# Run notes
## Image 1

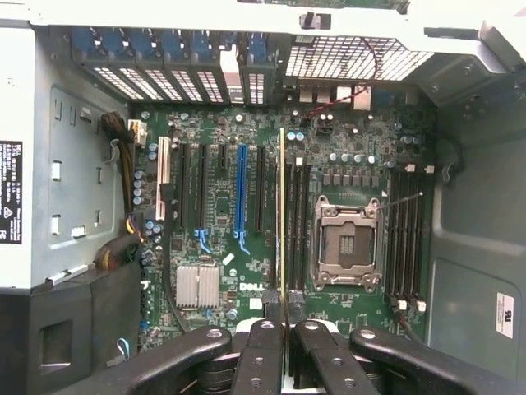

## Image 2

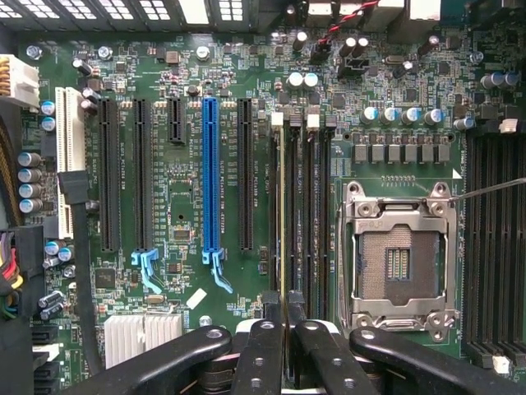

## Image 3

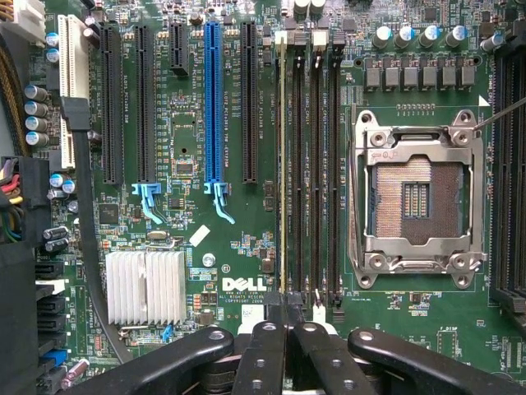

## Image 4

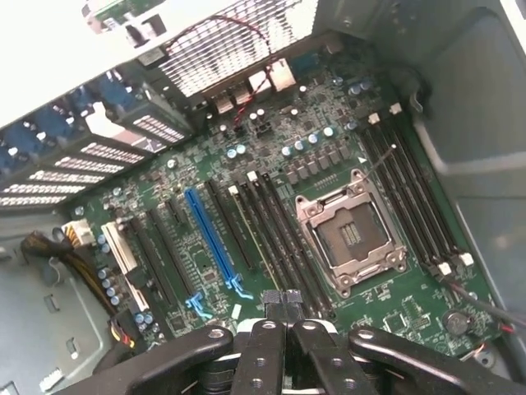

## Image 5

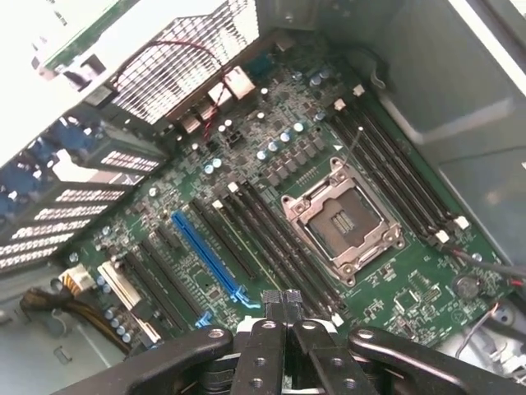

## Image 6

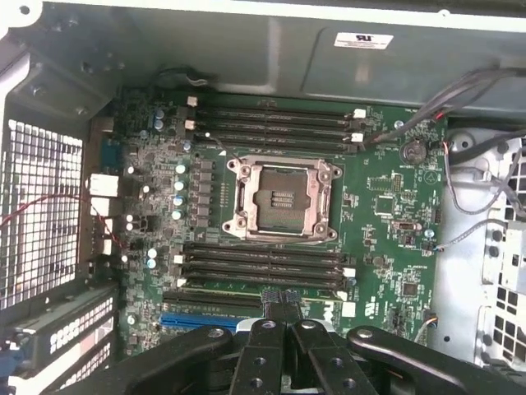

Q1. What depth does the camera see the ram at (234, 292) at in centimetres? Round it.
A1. 30 cm

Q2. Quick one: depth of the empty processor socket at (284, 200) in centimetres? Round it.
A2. 29 cm

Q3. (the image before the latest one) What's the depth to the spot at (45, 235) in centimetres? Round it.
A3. 25 cm

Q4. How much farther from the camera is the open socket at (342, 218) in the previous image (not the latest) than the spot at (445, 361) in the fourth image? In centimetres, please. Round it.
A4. 21 cm

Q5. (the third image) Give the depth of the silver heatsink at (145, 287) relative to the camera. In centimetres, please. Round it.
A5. 19 cm

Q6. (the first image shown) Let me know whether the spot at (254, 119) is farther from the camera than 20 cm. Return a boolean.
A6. True

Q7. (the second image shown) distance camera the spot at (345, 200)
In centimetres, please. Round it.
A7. 20 cm

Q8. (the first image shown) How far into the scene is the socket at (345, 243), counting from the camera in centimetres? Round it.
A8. 35 cm

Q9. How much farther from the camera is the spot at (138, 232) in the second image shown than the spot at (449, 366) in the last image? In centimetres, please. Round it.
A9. 11 cm

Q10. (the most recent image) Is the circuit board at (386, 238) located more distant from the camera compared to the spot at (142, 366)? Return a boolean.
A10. True

